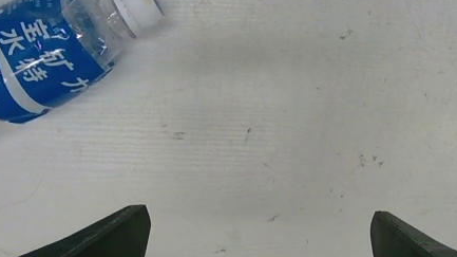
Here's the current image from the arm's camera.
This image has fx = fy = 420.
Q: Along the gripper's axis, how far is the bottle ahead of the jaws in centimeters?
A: 9.9 cm
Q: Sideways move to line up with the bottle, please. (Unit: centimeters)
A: 13.0 cm left
